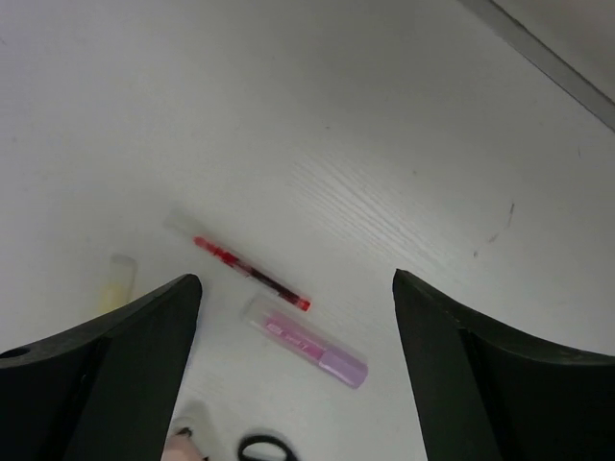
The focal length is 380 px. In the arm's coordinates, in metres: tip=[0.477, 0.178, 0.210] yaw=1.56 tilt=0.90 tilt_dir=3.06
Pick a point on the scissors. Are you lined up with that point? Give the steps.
Scissors: pixel (248, 441)
Where the gripper would land if it went straight down: (284, 260)
Error right in the picture: about -0.033 m
Error up in the picture: about -0.157 m
Picture right, in the arm's axes = (cos(yaw), sin(yaw)) = (cos(1.56), sin(1.56)) = (0.011, 1.000)
Picture up, in the arm's axes = (-sin(yaw), cos(yaw)) = (-1.000, 0.011)
Move = error right * picture right + error up * picture up = -0.033 * (0.011, 1.000) + (-0.157) * (-1.000, 0.011) = (0.157, -0.035) m
New position = tip + move = (0.477, 0.178) + (0.157, -0.035) = (0.634, 0.143) m
Length of the move = sqrt(0.157^2 + (-0.035)^2) = 0.161 m
Lined up (within 0.02 m)? 0.161 >= 0.02, so no
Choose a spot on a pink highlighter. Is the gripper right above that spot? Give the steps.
Pink highlighter: pixel (276, 322)
Where the gripper would land if it went straight down: (284, 260)
Error right in the picture: about -0.008 m
Error up in the picture: about -0.051 m
Picture right, in the arm's axes = (cos(yaw), sin(yaw)) = (cos(1.56), sin(1.56)) = (0.011, 1.000)
Picture up, in the arm's axes = (-sin(yaw), cos(yaw)) = (-1.000, 0.011)
Move = error right * picture right + error up * picture up = -0.008 * (0.011, 1.000) + (-0.051) * (-1.000, 0.011) = (0.051, -0.009) m
New position = tip + move = (0.477, 0.178) + (0.051, -0.009) = (0.528, 0.169) m
Length of the move = sqrt(0.051^2 + (-0.009)^2) = 0.052 m
Lined up (within 0.02 m)? 0.052 >= 0.02, so no
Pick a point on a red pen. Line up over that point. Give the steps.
Red pen: pixel (178, 221)
Where the gripper would land if it went straight down: (284, 260)
Error right in the picture: about -0.090 m
Error up in the picture: about 0.035 m
Picture right, in the arm's axes = (cos(yaw), sin(yaw)) = (cos(1.56), sin(1.56)) = (0.011, 1.000)
Picture up, in the arm's axes = (-sin(yaw), cos(yaw)) = (-1.000, 0.011)
Move = error right * picture right + error up * picture up = -0.090 * (0.011, 1.000) + 0.035 * (-1.000, 0.011) = (-0.036, -0.090) m
New position = tip + move = (0.477, 0.178) + (-0.036, -0.090) = (0.441, 0.088) m
Length of the move = sqrt((-0.036)^2 + (-0.090)^2) = 0.097 m
Lined up before moving (within 0.02 m)? 0.097 >= 0.02, so no
